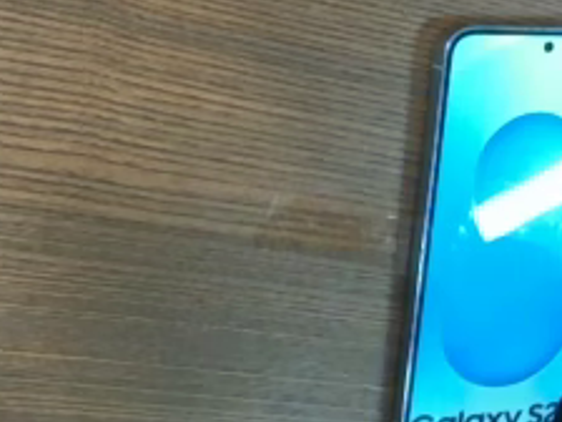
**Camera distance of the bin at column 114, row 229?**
I can't see the bin here.

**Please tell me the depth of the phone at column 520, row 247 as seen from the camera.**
28.0 cm

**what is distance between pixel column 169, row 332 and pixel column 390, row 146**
8.9 cm

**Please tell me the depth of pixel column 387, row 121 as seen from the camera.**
25.7 cm

